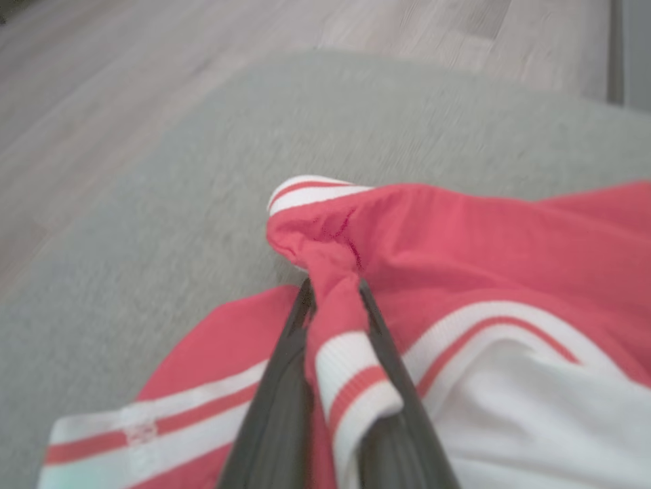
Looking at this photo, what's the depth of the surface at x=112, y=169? 72.7 centimetres.
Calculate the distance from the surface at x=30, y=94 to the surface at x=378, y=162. 114.8 centimetres.
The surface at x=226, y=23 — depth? 105.9 centimetres.
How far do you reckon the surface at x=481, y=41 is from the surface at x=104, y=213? 113.2 centimetres.
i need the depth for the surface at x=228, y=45 98.6 centimetres.
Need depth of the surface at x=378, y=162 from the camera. 19.1 centimetres.
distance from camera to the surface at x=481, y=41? 96.7 centimetres.
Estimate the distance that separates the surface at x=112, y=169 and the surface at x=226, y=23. 64.3 centimetres.
